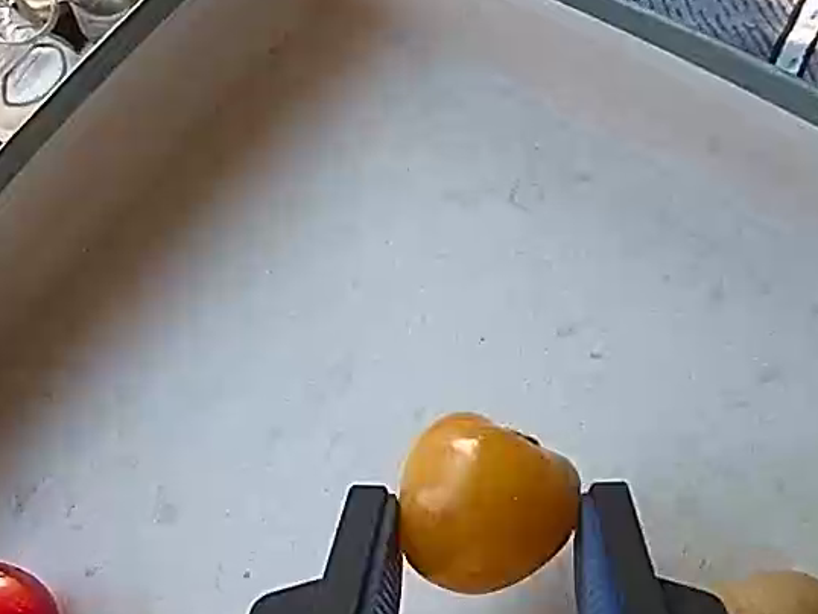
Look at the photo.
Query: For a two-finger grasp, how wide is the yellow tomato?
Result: 2.3 centimetres
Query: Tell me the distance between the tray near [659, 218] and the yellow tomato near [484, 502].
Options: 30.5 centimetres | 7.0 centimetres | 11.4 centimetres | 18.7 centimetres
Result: 7.0 centimetres
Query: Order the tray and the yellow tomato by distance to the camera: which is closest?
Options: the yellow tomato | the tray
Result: the yellow tomato
